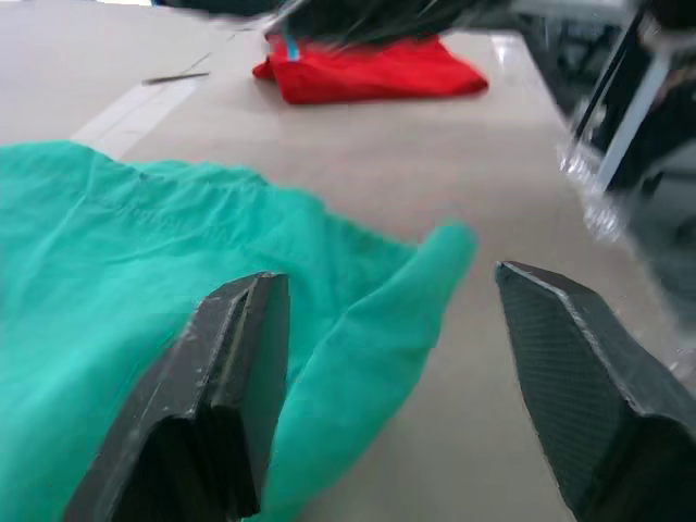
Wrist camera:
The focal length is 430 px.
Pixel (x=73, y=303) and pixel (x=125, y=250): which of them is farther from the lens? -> Pixel (x=125, y=250) is more distant.
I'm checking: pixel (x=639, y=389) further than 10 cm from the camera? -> No.
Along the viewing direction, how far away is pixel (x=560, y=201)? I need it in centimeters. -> It's roughly 29.1 cm from the lens.
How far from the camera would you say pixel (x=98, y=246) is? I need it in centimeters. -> The depth is 18.2 cm.
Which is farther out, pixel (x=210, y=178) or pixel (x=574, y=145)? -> The more distant is pixel (x=574, y=145).
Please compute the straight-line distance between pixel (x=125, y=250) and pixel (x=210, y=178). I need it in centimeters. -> Best guess: 6.2 cm.
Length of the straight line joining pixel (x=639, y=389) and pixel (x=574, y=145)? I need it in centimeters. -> Looks like 35.6 cm.
